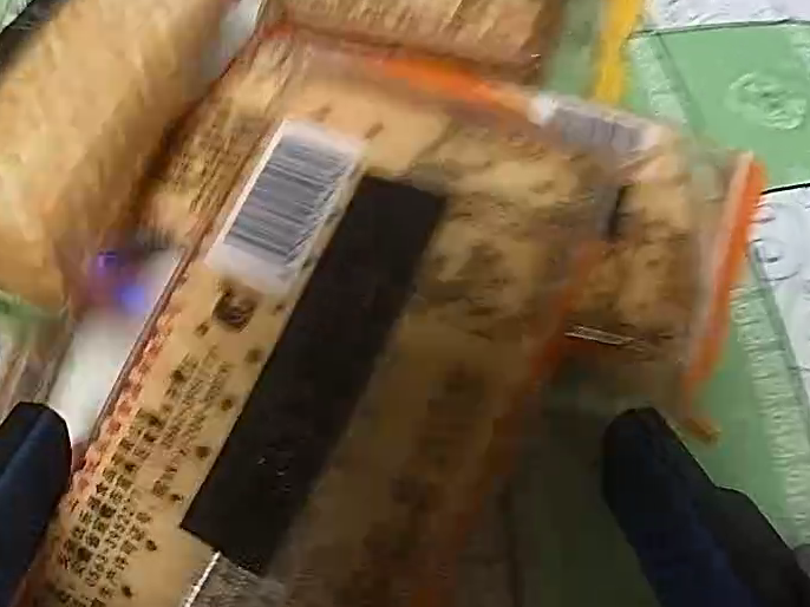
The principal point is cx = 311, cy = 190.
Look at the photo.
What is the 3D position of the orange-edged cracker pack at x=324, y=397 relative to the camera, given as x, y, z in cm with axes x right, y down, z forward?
(-0.1, 2.5, 9.6)
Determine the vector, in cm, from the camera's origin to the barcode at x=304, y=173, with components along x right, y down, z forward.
(-0.4, -0.6, 11.1)
